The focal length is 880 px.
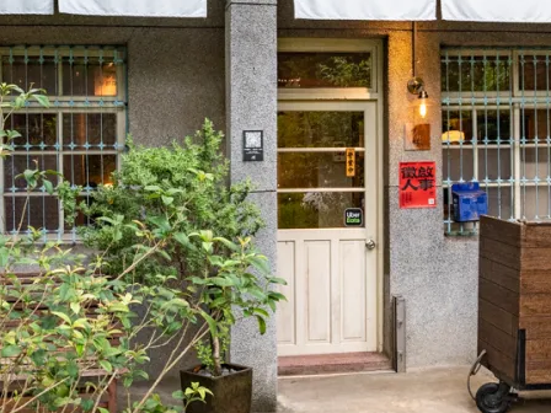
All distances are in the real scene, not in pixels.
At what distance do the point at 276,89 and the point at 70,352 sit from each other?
13.8ft

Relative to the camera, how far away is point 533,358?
635cm

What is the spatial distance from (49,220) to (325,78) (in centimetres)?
287

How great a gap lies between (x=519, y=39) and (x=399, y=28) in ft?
4.06

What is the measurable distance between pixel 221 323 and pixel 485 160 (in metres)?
5.32

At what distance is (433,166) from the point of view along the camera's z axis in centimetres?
817

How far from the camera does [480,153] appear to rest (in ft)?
27.8

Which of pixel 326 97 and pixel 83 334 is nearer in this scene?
pixel 83 334

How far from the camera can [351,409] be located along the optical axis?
6.93 metres

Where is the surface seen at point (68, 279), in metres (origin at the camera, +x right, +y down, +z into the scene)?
(-0.78, 0.28, 3.30)

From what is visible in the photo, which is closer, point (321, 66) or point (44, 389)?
point (44, 389)

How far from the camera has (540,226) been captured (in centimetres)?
631

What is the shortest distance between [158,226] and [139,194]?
2.81 m

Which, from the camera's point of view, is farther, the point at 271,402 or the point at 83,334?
the point at 271,402

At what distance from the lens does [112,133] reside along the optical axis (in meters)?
7.78

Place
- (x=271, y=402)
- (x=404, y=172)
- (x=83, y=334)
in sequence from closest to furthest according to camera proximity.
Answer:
(x=83, y=334)
(x=271, y=402)
(x=404, y=172)

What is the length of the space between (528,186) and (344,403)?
118 inches

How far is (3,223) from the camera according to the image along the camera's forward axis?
750cm

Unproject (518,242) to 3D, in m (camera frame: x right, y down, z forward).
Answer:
(1.75, 0.26, 6.33)

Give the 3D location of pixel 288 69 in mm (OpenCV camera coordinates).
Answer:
(119, -1289, 8234)

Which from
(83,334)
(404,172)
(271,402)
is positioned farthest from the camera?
(404,172)

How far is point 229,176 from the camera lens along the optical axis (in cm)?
676

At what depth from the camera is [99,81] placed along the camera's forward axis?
7.74 meters
